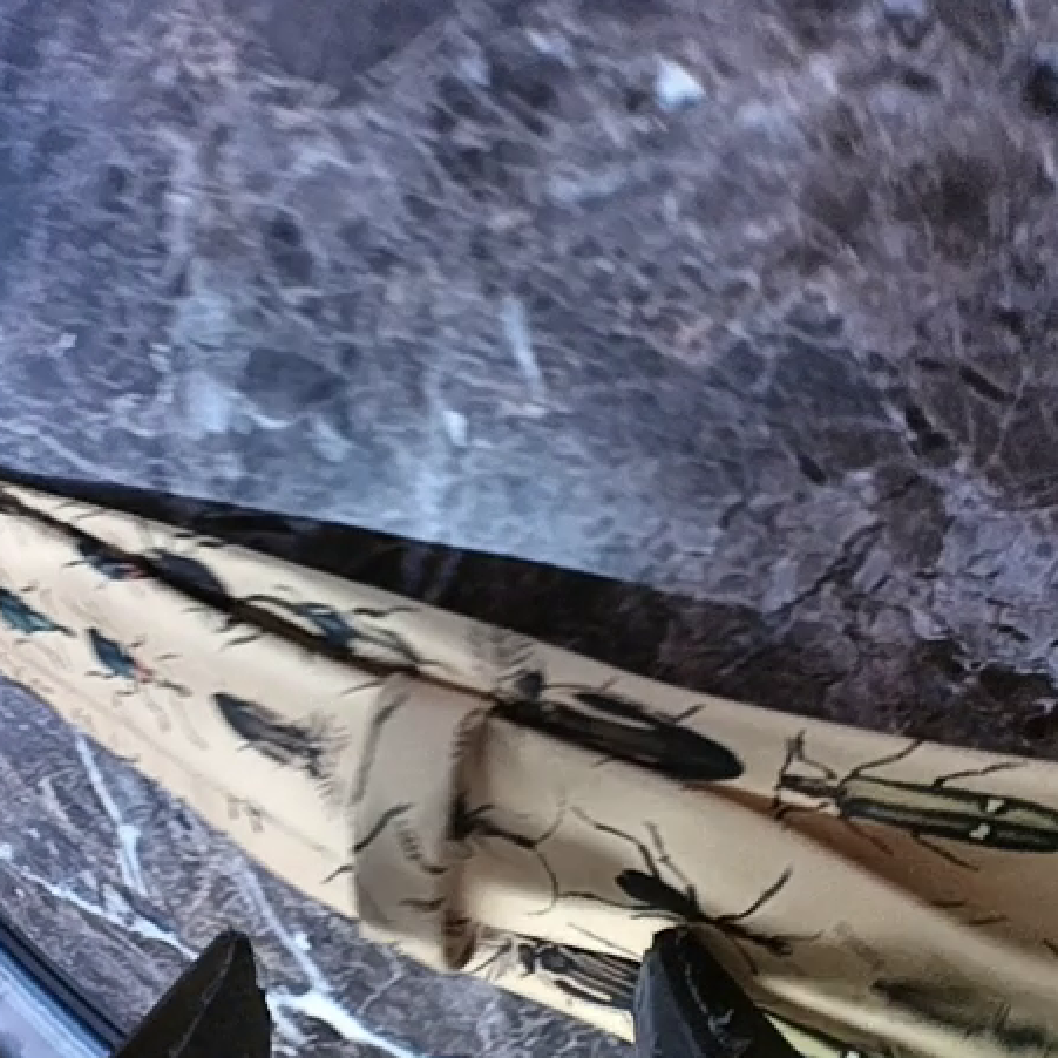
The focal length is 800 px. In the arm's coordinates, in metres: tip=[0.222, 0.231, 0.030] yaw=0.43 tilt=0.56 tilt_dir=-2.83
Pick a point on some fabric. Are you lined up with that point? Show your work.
Fabric: at (979, 937)
Going straight down, the gripper lands at: (476, 943)
Error right in the picture ≈ 0.059 m
Error up in the picture ≈ 0.023 m
Picture right, in the arm's axes = (cos(yaw), sin(yaw)) = (cos(0.43), sin(0.43)) = (0.909, 0.417)
Picture up, in the arm's axes = (-sin(yaw), cos(yaw)) = (-0.417, 0.909)
Move = error right × picture right + error up × picture up = 0.059 × (0.909, 0.417) + 0.023 × (-0.417, 0.909) = (0.044, 0.046) m
Goal = tip + move = (0.222, 0.231) + (0.044, 0.046) = (0.266, 0.277) m
Length of the move = √(0.044² + 0.046²) = 0.064 m
Lined up (within 0.02 m)? 0.064 ≥ 0.02, so no
